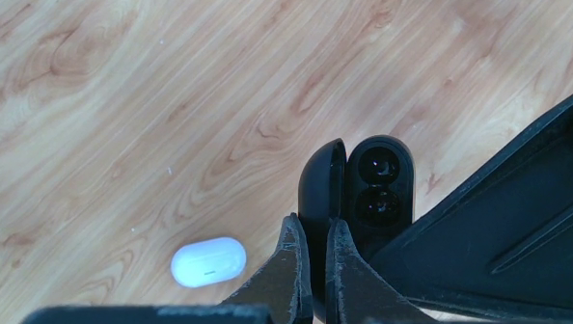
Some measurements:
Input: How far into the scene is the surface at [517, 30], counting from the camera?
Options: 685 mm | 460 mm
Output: 460 mm
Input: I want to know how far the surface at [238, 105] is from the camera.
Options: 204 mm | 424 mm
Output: 424 mm
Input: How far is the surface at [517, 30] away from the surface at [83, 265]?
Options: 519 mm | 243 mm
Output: 519 mm
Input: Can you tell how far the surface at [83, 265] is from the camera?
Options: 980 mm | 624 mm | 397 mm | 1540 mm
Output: 397 mm
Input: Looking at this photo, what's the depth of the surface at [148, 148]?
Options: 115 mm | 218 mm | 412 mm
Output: 412 mm
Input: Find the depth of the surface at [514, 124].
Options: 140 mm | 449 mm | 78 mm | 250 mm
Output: 449 mm
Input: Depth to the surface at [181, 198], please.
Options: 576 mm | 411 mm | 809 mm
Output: 411 mm
